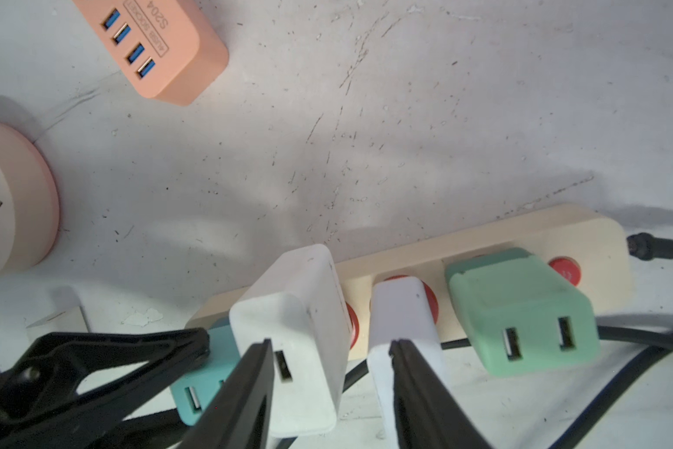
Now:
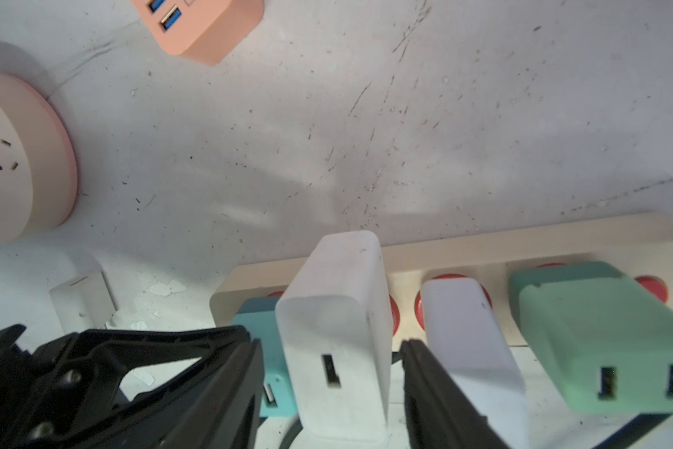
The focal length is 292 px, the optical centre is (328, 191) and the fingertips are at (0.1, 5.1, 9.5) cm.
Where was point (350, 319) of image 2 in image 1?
[293, 314]
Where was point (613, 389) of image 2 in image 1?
[519, 349]
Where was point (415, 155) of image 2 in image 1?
[367, 173]
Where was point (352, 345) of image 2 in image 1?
[298, 338]
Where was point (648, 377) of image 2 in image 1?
[542, 333]
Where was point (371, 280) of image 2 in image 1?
[316, 282]
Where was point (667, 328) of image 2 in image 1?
[553, 288]
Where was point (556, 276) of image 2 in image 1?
[478, 263]
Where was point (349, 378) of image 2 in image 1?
[299, 370]
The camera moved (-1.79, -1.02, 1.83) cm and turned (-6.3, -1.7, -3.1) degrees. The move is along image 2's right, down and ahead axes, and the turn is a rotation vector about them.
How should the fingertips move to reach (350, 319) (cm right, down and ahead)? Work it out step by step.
Match in image 1: (293, 314)
Lens distortion: small
With the camera's turn undone = (293, 314) rotated by (6.3, 1.7, 3.1) degrees = (297, 276)
Shift in x = 297 - 350 = -53 px
Pixels from centre = 297 - 328 = -31 px
Depth = (focal length * move right - pixels from centre * move ahead) / shift = (292 * (-1.79) - (-31) * 1.83) / (-53) = (-522.68 - (-56.73)) / (-53) = -465.95 / (-53) = 8.8 cm
Right of the camera ~ 0.7 cm
Down from the camera ~ 3.6 cm
From the fingertips = (right, down, depth) - fingertips = (0.7, 3.6, 8.8) - (0.1, 5.1, 9.5) = (0.6, -1.5, -0.7) cm
Would closing now pinch that exact spot? maybe
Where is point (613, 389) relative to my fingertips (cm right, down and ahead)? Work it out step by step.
Match in image 1: (519, 349)
Lens distortion: small
With the camera's turn undone = (519, 349) rotated by (6.3, 1.7, 3.1) degrees = (513, 322)
Shift in x = 513 - 613 = -100 px
Pixels from centre = 513 - 328 = 185 px
Depth = (focal length * move right - pixels from centre * move ahead) / shift = (292 * (-1.79) - 185 * 1.83) / (-100) = (-522.68 - 338.55) / (-100) = -861.23 / (-100) = 8.6 cm
Right of the camera ~ 8.4 cm
Down from the camera ~ 5.5 cm
From the fingertips = (right, down, depth) - fingertips = (8.4, 5.5, 8.6) - (0.1, 5.1, 9.5) = (8.3, 0.4, -0.9) cm
Would closing now pinch that exact spot? no
